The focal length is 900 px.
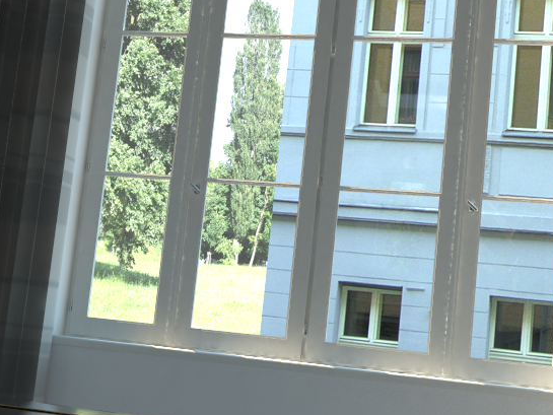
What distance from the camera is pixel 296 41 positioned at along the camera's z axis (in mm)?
3646

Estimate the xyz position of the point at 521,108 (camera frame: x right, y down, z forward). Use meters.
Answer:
(0.91, -0.37, 3.44)

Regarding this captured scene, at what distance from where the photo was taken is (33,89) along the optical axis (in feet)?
11.9

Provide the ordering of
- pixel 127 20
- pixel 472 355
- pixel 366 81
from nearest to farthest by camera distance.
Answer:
pixel 472 355, pixel 366 81, pixel 127 20

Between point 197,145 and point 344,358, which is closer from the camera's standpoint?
point 344,358

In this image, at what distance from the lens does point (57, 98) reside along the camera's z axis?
3.63m

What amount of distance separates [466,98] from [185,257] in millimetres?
1244

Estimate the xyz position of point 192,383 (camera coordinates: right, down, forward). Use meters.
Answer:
(-0.32, 0.67, 3.38)

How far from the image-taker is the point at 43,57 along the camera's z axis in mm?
3585

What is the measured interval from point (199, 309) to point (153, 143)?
71cm

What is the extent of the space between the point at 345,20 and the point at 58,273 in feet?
4.95

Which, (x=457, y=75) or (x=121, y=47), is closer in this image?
(x=457, y=75)

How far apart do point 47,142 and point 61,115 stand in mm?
163

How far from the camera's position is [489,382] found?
3307mm

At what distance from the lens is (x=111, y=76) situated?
148 inches

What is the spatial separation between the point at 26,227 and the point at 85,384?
0.65m

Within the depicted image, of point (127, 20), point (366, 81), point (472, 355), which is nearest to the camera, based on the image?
point (472, 355)

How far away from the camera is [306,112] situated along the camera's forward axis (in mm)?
3587

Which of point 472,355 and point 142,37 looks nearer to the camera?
point 472,355

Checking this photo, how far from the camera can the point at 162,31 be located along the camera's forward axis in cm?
376

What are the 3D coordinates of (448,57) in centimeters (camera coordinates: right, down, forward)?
(66, -58, 352)

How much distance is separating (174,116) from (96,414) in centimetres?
230

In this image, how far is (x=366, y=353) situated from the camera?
11.1ft
